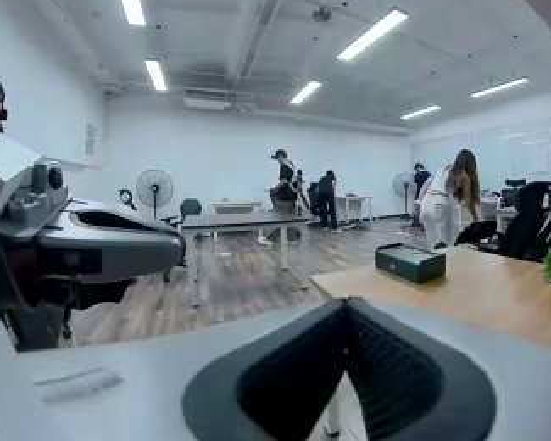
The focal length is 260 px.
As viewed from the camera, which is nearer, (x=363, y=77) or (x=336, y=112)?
(x=363, y=77)

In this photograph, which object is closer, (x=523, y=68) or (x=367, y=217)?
(x=523, y=68)

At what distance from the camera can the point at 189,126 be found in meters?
5.747

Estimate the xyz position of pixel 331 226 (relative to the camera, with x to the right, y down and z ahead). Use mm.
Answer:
(1290, 159, 5965)

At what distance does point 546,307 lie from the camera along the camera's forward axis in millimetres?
440

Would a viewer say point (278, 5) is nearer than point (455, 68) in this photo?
Yes

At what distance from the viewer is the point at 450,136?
16.994 feet

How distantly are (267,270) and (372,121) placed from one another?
16.466 ft

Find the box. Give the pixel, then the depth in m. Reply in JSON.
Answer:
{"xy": [411, 265], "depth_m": 0.805}

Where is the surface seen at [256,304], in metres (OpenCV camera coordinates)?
(-0.195, 0.812, 2.554)

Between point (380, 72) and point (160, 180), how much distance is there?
216.50 inches

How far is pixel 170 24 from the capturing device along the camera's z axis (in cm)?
321.3

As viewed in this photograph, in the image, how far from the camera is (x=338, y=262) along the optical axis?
365.6cm

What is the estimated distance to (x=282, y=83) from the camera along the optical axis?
18.072 feet

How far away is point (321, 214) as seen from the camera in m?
6.063

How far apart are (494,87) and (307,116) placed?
13.838 feet

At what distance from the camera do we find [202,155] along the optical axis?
5887 mm

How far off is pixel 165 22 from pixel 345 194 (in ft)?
17.854
